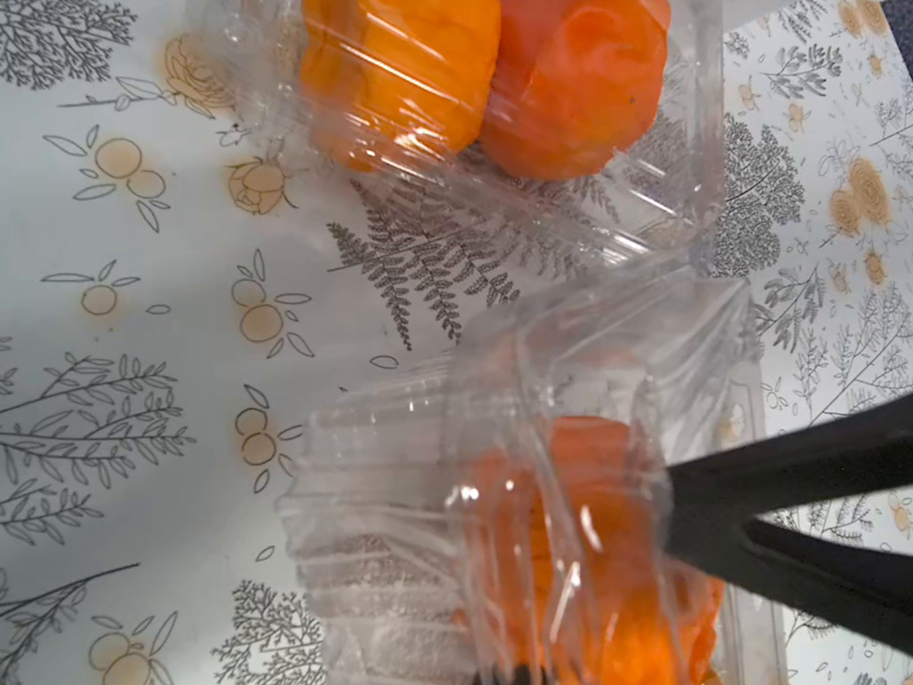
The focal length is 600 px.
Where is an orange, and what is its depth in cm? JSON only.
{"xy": [400, 0], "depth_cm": 16.9}
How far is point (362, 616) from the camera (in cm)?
17.4
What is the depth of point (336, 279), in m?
0.20
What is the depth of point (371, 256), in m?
0.21
